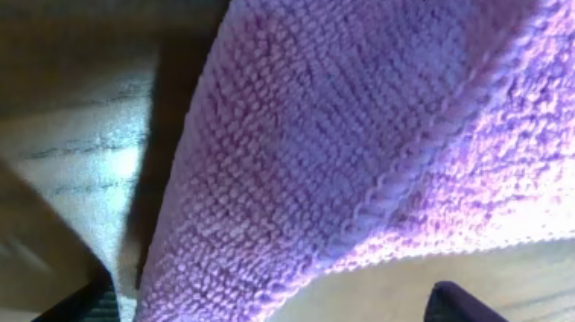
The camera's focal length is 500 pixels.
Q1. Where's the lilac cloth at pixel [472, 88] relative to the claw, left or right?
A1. right

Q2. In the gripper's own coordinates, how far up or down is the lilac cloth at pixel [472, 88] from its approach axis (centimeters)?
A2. up: 4.3

